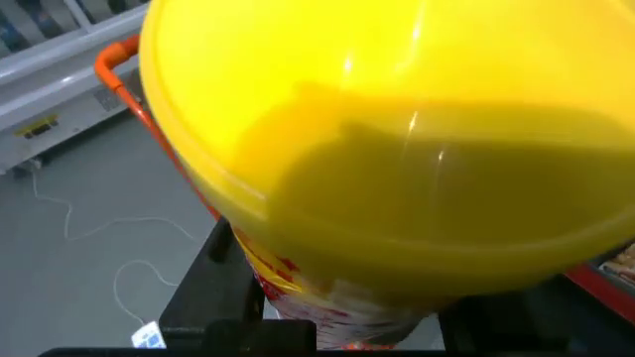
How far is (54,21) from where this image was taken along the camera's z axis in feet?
2.725
